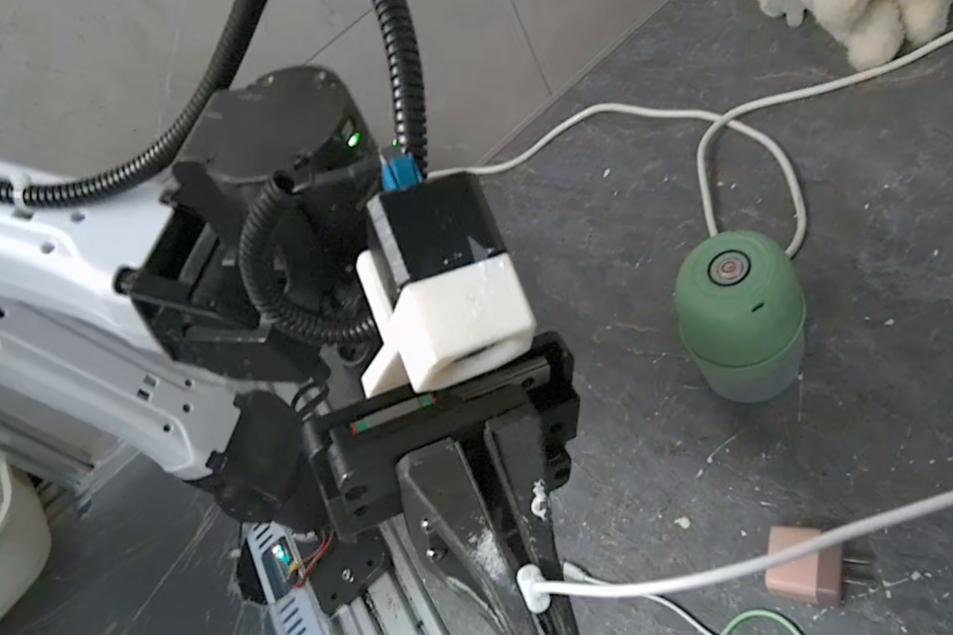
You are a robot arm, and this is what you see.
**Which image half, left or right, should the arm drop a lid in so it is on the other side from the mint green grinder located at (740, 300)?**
left

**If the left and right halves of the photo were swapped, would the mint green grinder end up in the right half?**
no

